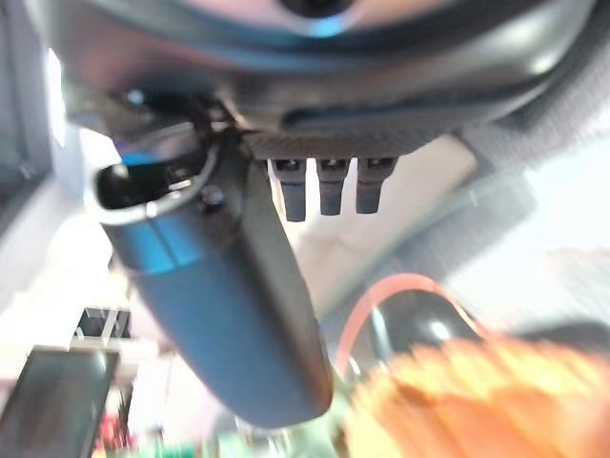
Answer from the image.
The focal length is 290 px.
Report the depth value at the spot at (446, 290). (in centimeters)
Close to 22.4 centimeters.
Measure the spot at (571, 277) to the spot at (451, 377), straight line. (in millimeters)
Approximately 89 millimeters.
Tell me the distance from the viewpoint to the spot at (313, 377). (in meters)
Somewhere near 0.083 meters.
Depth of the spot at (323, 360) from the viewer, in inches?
Roughly 3.7 inches.
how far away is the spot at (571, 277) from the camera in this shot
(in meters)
I'd say 0.154 meters.
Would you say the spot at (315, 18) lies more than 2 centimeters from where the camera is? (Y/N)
Y
